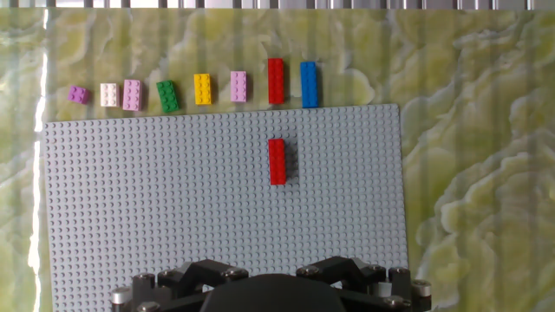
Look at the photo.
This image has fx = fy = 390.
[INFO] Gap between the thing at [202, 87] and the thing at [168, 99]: 0.02 m
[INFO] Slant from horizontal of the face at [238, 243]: 3°
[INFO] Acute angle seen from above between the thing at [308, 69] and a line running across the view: 87°
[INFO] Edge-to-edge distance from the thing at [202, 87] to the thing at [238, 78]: 0.02 m
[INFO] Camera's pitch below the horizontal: 89°
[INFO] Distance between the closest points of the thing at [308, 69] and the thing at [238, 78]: 0.06 m
